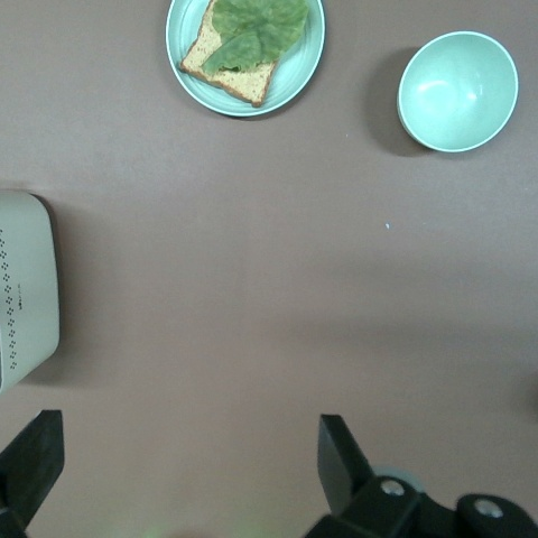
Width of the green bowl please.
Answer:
5.2 in
